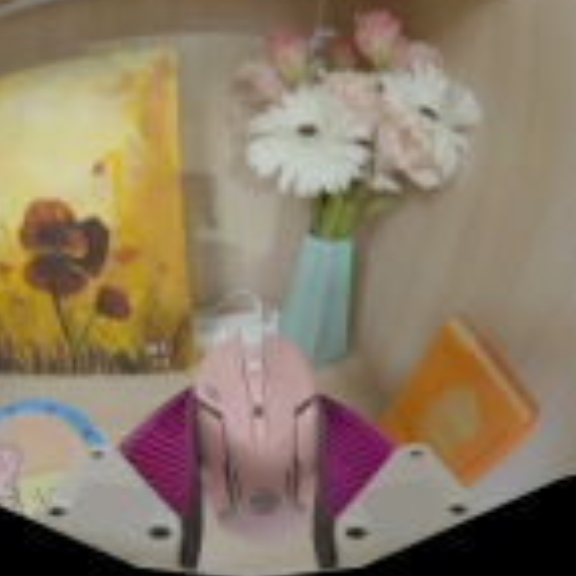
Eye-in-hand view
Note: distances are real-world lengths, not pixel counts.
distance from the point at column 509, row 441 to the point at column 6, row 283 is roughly 54.6 cm
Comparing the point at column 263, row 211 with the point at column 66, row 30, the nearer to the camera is the point at column 66, row 30.
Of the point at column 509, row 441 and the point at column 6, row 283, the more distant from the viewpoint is the point at column 6, row 283.
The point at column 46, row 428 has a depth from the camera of 33.8 cm.
